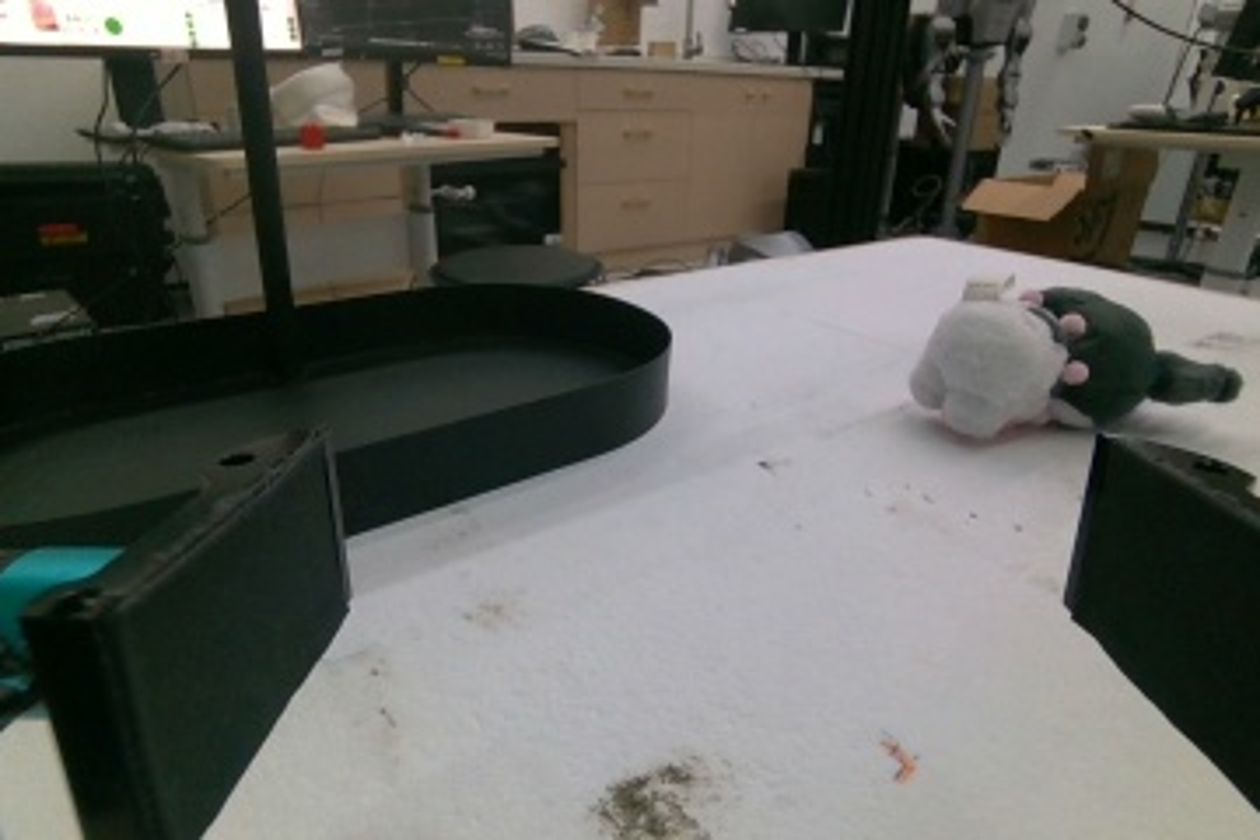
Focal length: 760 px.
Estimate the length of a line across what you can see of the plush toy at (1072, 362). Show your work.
Real span ≈ 11.9 cm
Edge pixels: (918, 362), (1195, 362)
Span in the image = 1195 - 918 = 277 px
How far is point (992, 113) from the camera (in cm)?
344.4
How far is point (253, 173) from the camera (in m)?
0.310
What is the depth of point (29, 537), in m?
0.188
